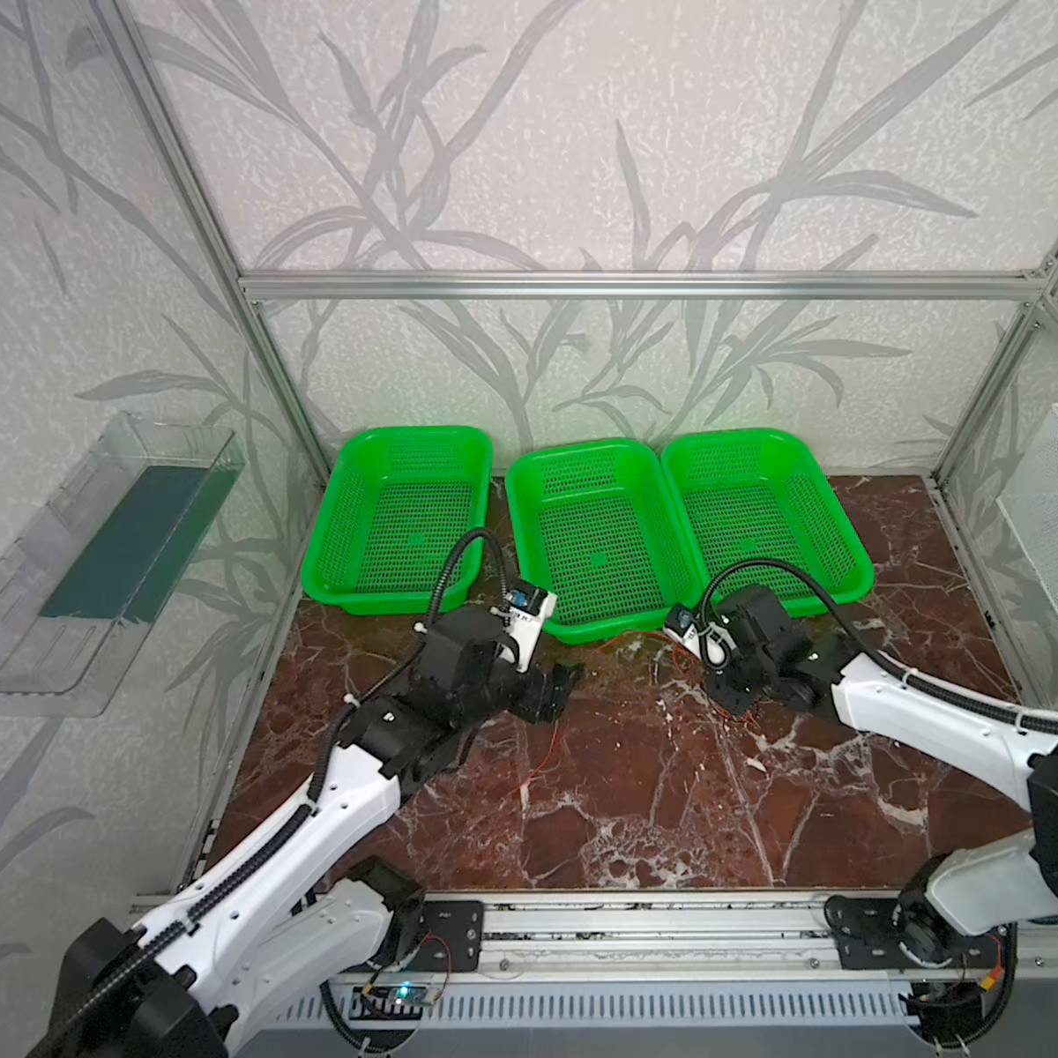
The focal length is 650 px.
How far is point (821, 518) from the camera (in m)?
1.092
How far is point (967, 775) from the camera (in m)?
0.520
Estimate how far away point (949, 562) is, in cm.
111.9
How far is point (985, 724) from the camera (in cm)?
49.8
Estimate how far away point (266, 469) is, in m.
1.086
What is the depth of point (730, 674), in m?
0.769
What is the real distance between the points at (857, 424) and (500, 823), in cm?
91.4
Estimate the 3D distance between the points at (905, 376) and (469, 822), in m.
0.995
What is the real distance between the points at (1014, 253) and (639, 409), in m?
0.612
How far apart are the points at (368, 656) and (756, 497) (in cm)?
72.0
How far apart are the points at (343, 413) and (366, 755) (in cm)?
79.5
